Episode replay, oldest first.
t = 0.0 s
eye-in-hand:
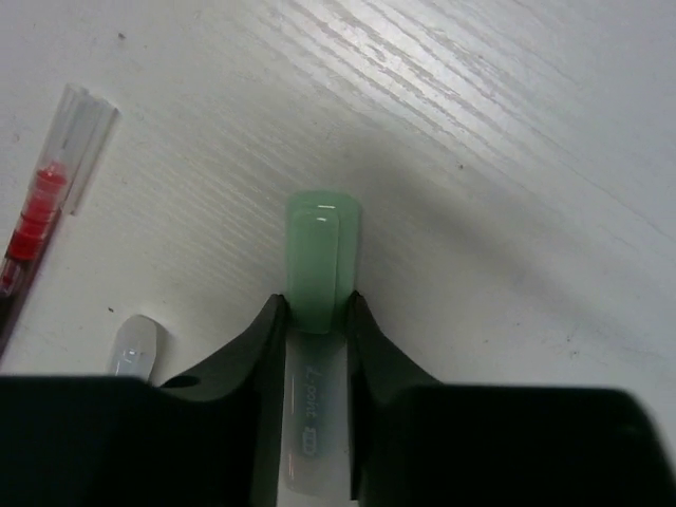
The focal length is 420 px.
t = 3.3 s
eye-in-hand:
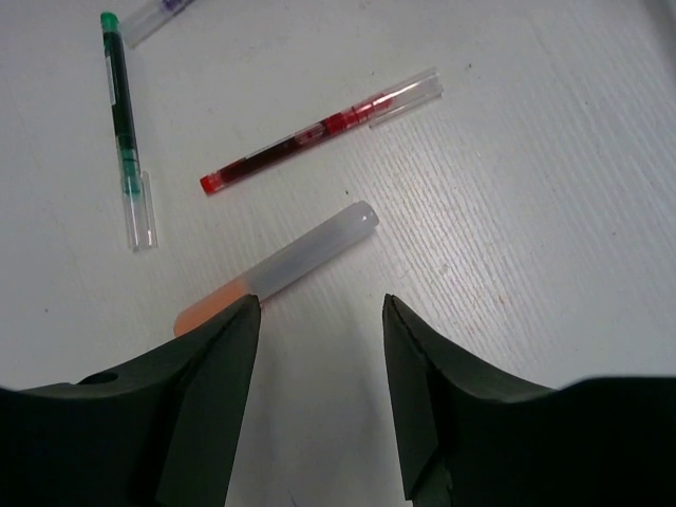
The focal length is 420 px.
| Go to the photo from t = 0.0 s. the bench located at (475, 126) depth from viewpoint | 5.1 inches |
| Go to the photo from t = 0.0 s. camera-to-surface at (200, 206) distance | 5.7 inches |
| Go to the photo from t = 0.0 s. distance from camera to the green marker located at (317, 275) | 5.4 inches |
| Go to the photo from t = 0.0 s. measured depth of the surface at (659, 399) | 5.9 inches |
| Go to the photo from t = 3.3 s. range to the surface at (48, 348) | 9.0 inches |
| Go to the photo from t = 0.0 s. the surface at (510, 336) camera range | 5.8 inches |
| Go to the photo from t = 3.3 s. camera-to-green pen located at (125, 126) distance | 9.2 inches |
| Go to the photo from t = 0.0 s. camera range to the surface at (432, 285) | 5.7 inches |
